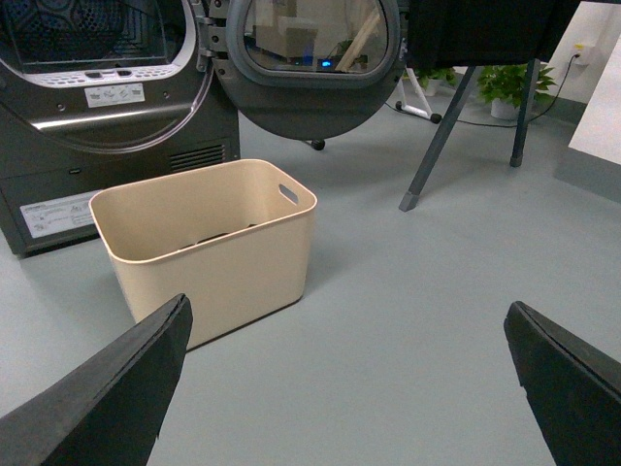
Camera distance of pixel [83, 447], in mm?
61

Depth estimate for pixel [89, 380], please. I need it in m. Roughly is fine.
0.07

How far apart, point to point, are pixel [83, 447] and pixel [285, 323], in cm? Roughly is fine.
76

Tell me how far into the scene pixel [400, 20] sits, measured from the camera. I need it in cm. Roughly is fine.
103

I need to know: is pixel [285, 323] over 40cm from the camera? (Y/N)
Y

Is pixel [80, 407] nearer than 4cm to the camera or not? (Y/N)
N

